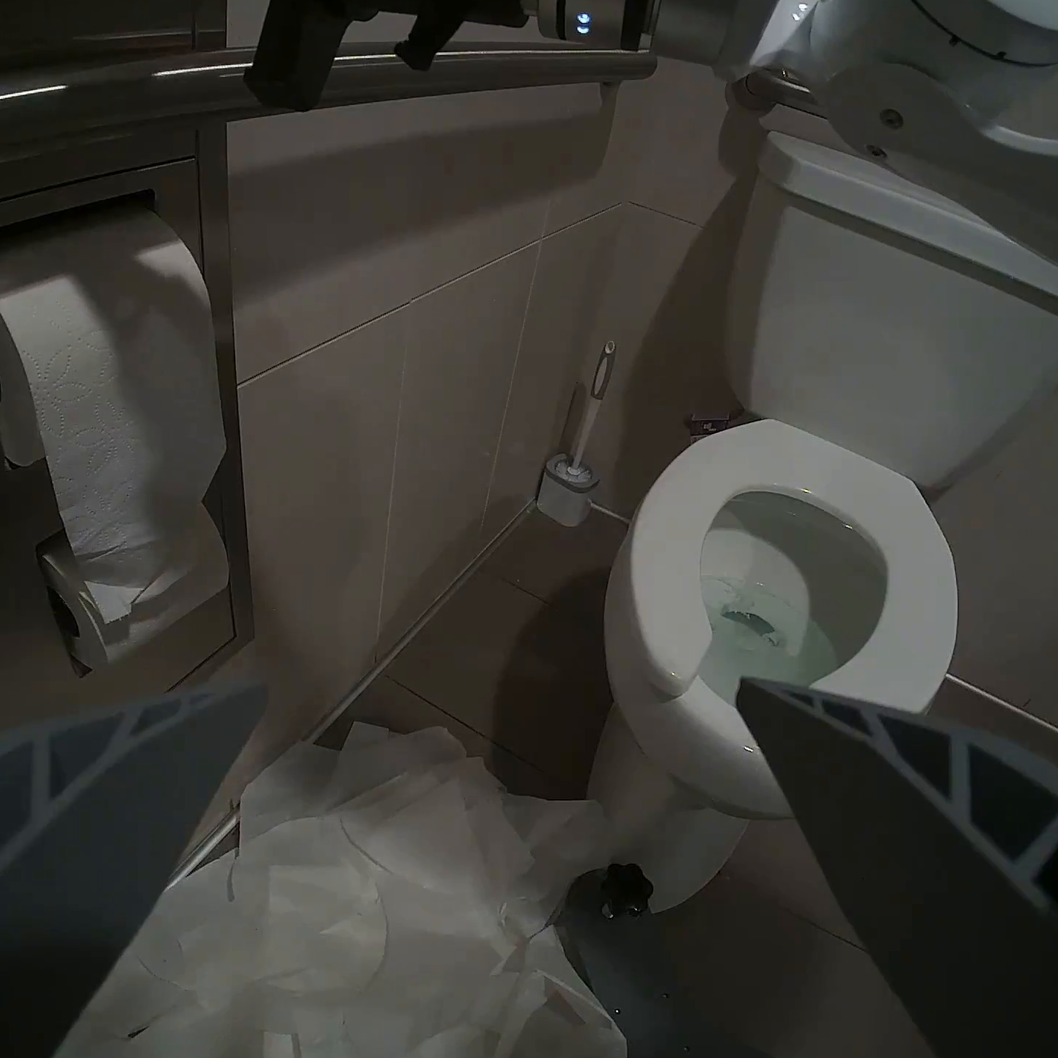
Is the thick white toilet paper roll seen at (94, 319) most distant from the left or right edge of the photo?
right

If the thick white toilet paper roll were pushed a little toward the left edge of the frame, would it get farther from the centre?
yes

